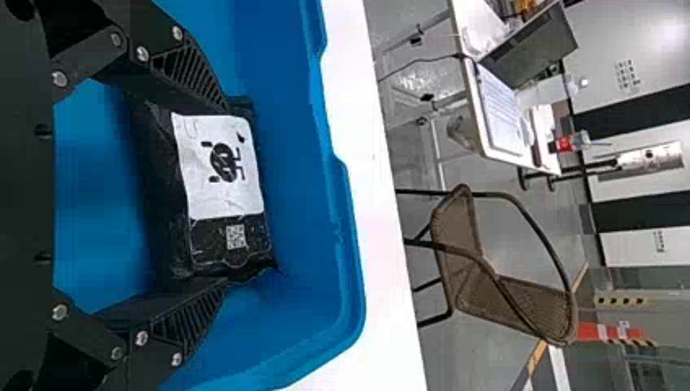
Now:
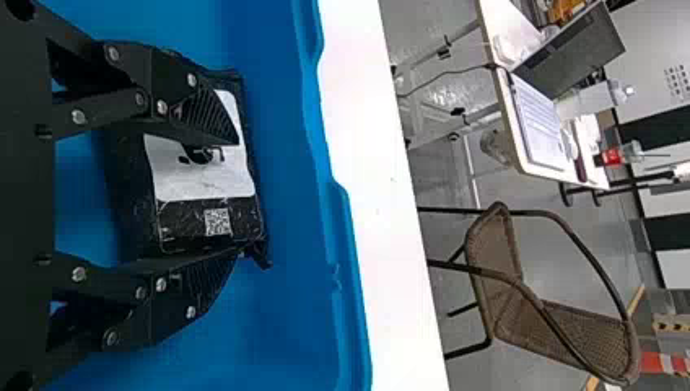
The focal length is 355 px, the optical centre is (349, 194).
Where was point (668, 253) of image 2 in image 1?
[609, 234]
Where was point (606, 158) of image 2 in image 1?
[558, 146]
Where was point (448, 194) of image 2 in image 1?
[416, 177]
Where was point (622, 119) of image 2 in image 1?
[576, 110]
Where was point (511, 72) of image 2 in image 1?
[477, 62]
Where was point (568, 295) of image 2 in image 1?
[522, 273]
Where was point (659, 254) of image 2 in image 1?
[602, 236]
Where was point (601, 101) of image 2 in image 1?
[556, 93]
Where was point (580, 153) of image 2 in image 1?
[536, 140]
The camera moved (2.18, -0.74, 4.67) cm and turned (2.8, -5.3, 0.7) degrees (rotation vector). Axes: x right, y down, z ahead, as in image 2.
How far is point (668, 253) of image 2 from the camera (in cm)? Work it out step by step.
Same point in image 1: (609, 234)
Lens distortion: small
With the camera's turn undone = (609, 234) rotated by (-2.8, 5.3, -0.7) degrees = (666, 252)
Parallax in x = 666 - 668 = -2 px, too small to triangulate
Depth by eye: about 640.8 cm
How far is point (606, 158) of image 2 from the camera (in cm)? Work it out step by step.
Same point in image 1: (558, 146)
Lens distortion: small
With the camera's turn undone = (558, 146) rotated by (-2.8, 5.3, -0.7) degrees = (603, 158)
Parallax in x = 603 - 606 = -3 px, too small to triangulate
Depth by eye: about 148.0 cm
